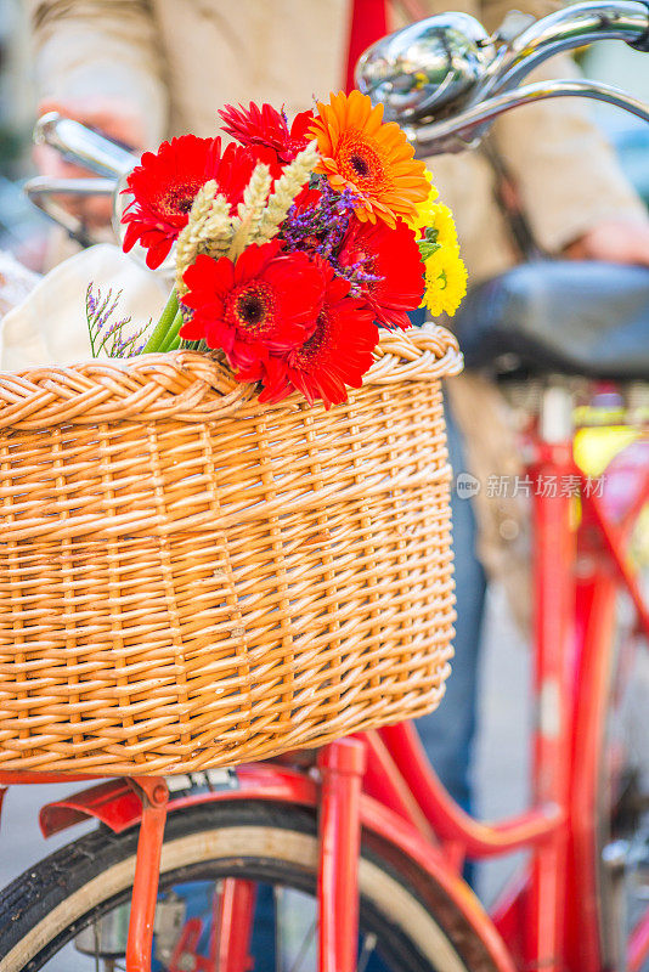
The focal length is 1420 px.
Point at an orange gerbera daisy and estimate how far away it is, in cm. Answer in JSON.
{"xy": [368, 158], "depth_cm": 80.2}
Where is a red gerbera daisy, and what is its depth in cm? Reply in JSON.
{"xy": [253, 301], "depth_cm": 76.9}
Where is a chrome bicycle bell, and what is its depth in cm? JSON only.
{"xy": [425, 66], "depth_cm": 92.8}
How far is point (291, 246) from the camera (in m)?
0.786
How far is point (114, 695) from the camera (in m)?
0.791
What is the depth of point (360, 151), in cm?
80.0
